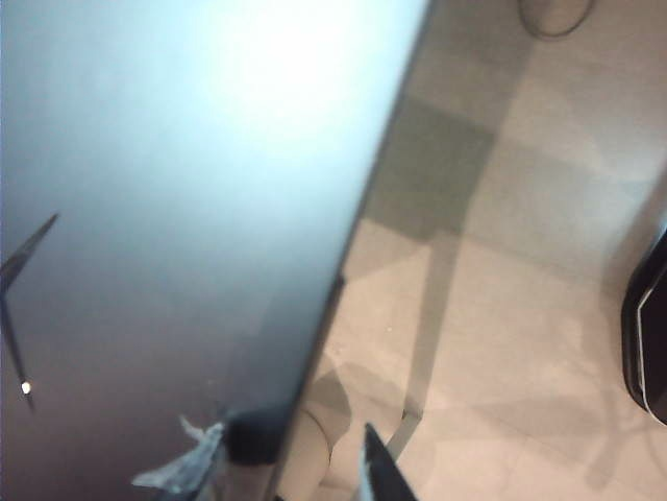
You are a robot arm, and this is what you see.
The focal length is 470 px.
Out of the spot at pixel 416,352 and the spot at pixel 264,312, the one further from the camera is the spot at pixel 416,352.
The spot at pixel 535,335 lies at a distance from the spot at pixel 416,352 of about 217 mm.
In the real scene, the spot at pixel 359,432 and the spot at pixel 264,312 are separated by 980 mm, point to point.
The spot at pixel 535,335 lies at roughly 809 mm from the camera.
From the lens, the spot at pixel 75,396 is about 119 mm away.
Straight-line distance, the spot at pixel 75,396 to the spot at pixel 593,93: 787 mm.
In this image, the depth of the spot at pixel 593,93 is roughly 710 mm.
